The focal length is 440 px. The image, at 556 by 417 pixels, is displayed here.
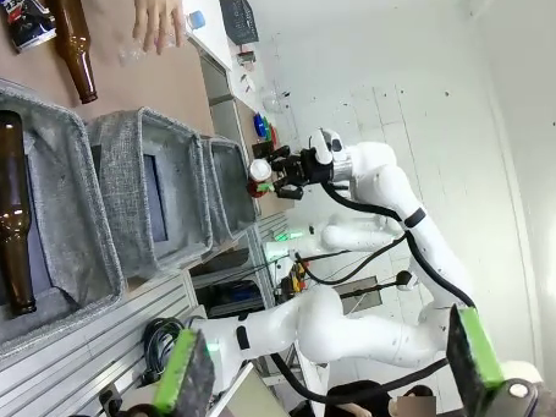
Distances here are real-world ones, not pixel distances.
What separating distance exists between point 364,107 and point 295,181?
251.9 cm

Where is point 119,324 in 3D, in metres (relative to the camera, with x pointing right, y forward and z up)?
(-0.317, 0.823, -0.228)

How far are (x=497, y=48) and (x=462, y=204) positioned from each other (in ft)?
4.22

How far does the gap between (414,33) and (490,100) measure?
0.82 m

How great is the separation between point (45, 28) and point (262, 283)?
186.1 cm

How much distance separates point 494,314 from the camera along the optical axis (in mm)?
3500

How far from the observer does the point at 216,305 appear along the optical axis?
2.41m

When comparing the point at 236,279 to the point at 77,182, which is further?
the point at 236,279

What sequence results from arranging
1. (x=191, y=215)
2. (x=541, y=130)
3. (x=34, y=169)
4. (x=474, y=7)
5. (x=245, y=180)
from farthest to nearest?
(x=474, y=7) → (x=541, y=130) → (x=245, y=180) → (x=191, y=215) → (x=34, y=169)

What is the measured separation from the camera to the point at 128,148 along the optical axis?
54.0cm

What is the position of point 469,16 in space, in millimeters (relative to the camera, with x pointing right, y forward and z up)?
(1537, 3144, 1572)

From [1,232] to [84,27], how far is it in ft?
1.13

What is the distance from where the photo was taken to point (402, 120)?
3.34m

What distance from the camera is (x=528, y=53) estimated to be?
2.53m

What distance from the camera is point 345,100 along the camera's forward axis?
11.058 feet

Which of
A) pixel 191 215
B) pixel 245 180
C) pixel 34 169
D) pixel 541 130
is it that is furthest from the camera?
pixel 541 130

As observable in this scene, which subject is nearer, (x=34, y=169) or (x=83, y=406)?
(x=34, y=169)

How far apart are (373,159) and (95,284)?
72.0 cm

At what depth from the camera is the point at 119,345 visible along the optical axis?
0.80 m

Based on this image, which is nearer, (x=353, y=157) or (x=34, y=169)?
(x=34, y=169)

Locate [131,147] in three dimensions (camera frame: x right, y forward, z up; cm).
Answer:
(-18.7, 54.1, 7.7)

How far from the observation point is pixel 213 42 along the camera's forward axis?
1.55m

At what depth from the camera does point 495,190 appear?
332.8 centimetres
